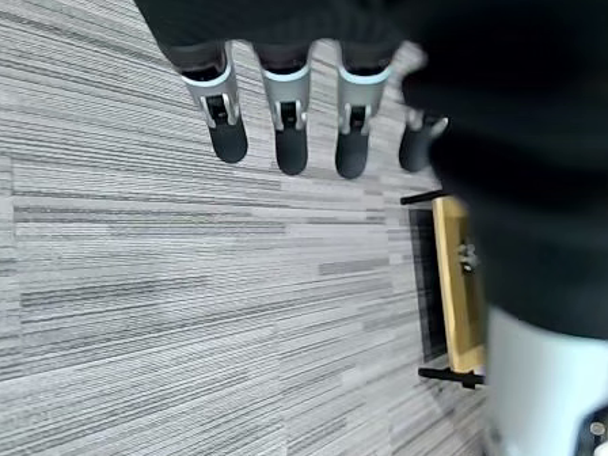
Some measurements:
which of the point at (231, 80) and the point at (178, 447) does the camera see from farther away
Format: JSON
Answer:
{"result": "point at (178, 447)"}
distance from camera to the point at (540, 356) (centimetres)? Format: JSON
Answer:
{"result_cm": 5.9}
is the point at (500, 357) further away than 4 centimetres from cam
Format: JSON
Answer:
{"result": true}
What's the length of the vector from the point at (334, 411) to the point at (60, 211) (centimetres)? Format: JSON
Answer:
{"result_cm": 70.6}
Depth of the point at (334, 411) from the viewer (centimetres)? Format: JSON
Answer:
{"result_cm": 99.1}
